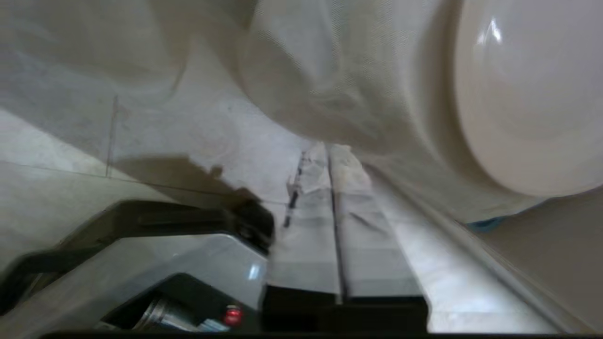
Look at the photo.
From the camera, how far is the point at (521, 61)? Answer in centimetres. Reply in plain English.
Depth: 18.1 cm.

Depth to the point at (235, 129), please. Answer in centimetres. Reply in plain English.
It's roughly 64.6 cm from the lens.

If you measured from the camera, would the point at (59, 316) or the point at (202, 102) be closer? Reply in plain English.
I'd say the point at (59, 316).

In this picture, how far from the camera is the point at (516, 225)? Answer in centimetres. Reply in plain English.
37.2 cm from the camera.

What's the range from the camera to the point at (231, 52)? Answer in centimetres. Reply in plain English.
It's 57.5 cm away.

